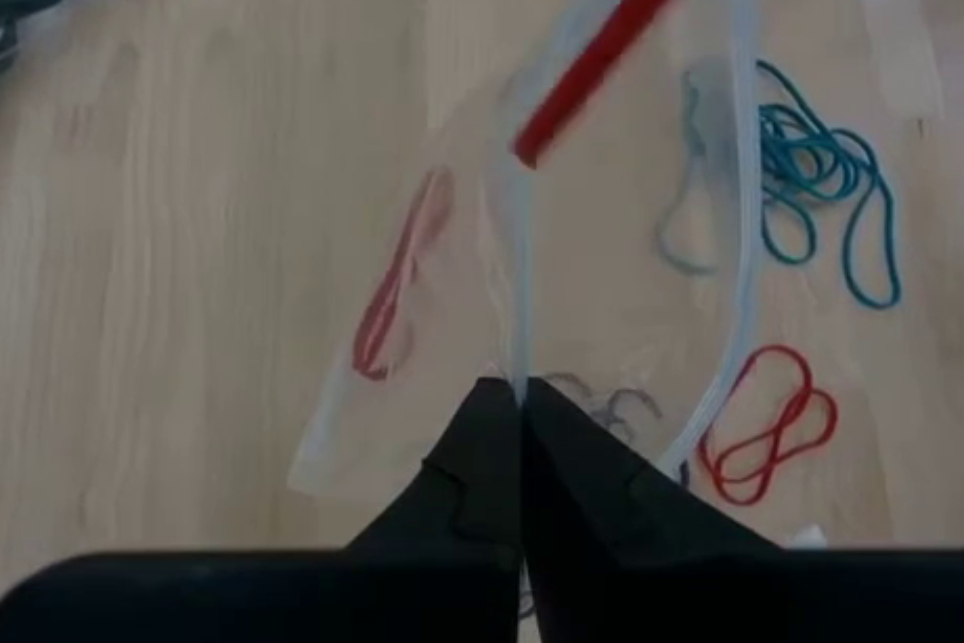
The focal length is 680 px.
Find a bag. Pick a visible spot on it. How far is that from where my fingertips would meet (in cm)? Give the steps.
Where the fingertips would meet: at (519, 405), depth ≈ 11.0 cm
Bag: at (566, 277), depth ≈ 30.8 cm
Forward = object depth − fingertip depth = 30.8 − 11.0 = 19.8 cm
Right of the fingertips ≈ 4.0 cm
Down from the fingertips ≈ -2.3 cm
Distance = √(forward² + right² + down²) = √(19.8² + 4.0² + (-2.3)²) = 20.3 cm
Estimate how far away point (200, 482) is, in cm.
25.5
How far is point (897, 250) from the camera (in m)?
0.350
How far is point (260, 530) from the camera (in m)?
0.254
